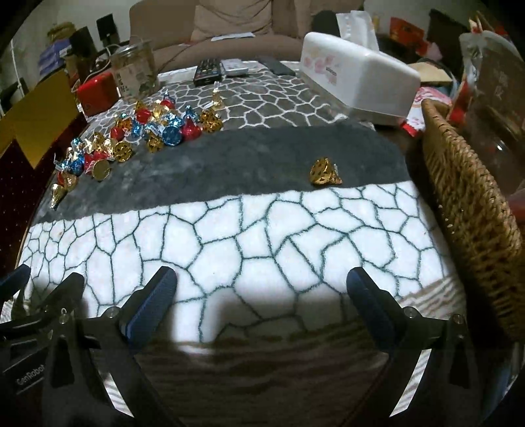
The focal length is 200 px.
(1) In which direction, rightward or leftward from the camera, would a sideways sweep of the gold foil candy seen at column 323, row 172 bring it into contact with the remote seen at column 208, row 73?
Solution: leftward
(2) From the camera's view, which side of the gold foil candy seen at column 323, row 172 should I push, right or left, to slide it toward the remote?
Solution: right
